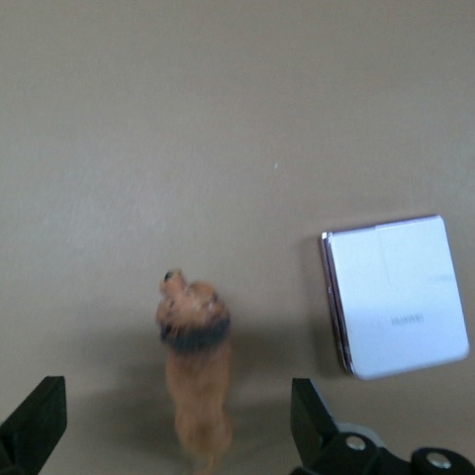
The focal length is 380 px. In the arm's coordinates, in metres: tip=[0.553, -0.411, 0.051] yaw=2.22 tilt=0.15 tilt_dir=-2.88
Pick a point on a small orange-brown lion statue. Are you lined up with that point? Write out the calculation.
Small orange-brown lion statue: pixel (197, 380)
Spot straight below the gripper: (180, 382)
Gap right in the image ≈ 0.007 m
Gap up in the image ≈ 0.001 m
Image right, in the arm's axes = (cos(yaw), sin(yaw)) = (cos(2.22), sin(2.22)) = (-0.605, 0.797)
Image up, in the arm's axes = (-sin(yaw), cos(yaw)) = (-0.797, -0.605)
Move = gap right · image right + gap up · image up = 0.007 · (-0.605, 0.797) + 0.001 · (-0.797, -0.605) = (-0.005, 0.005) m
New position = tip + move = (0.553, -0.411) + (-0.005, 0.005) = (0.548, -0.406) m
Length of the move = √((-0.005)² + 0.005²) = 0.007 m
Lined up (within 0.02 m)? 0.007 < 0.02, so yes
